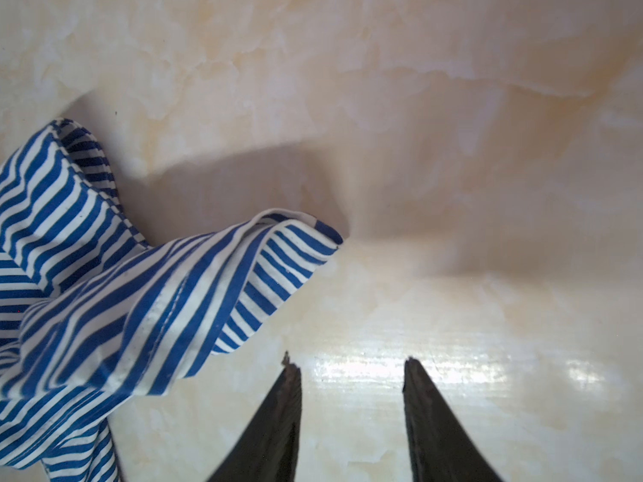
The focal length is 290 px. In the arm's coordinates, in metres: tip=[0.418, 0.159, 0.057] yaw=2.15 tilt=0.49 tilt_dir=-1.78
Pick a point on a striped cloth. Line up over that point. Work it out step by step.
Striped cloth: at (55, 256)
Where the gripper would land: (382, 316)
Gap right in the picture ≈ -0.186 m
Gap up in the picture ≈ 0.019 m
Picture right, in the arm's axes = (cos(yaw), sin(yaw)) = (cos(2.15), sin(2.15)) = (-0.547, 0.837)
Picture up, in the arm's axes = (-sin(yaw), cos(yaw)) = (-0.837, -0.547)
Move = gap right * picture right + gap up * picture up = -0.186 * (-0.547, 0.837) + 0.019 * (-0.837, -0.547) = (0.086, -0.166) m
Target = tip + move = (0.418, 0.159) + (0.086, -0.166) = (0.504, -0.007) m
Distance to move = sqrt(0.086^2 + (-0.166)^2) = 0.187 m
Lined up before moving (within 0.02 m)? 0.187 >= 0.02, so no
